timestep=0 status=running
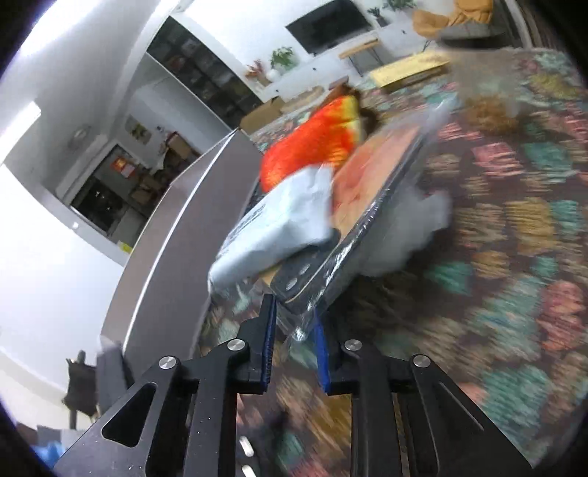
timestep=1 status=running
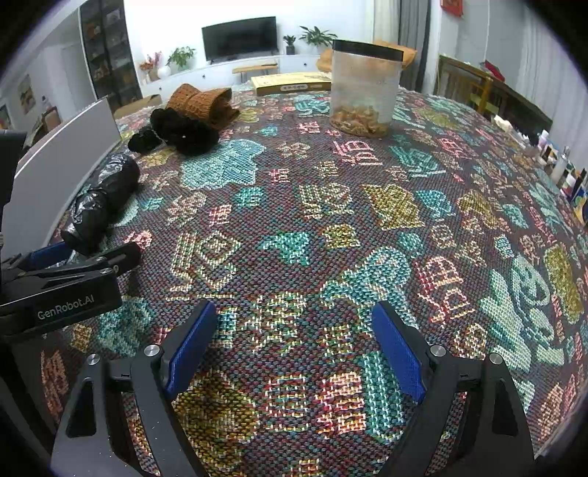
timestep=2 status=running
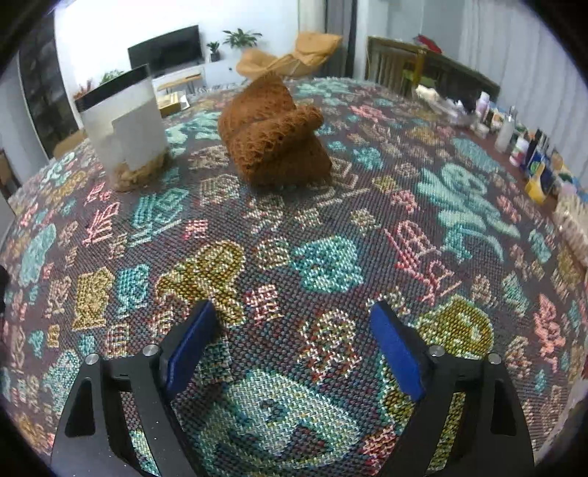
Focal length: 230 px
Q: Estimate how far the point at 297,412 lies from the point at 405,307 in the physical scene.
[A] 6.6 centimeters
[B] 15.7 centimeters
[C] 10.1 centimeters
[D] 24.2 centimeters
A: [A]
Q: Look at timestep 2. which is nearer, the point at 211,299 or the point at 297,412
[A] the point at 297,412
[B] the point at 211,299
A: [A]
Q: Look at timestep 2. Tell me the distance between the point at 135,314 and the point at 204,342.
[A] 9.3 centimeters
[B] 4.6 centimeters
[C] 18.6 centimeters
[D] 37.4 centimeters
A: [B]
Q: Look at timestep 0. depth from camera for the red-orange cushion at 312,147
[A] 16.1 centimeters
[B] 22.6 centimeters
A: [B]
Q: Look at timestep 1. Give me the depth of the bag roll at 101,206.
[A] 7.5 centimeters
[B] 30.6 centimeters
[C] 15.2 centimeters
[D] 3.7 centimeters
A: [C]
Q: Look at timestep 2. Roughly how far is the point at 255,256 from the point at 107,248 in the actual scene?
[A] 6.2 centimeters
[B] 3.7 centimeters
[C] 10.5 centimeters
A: [C]
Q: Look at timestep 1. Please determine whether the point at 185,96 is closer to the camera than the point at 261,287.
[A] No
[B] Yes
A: [A]
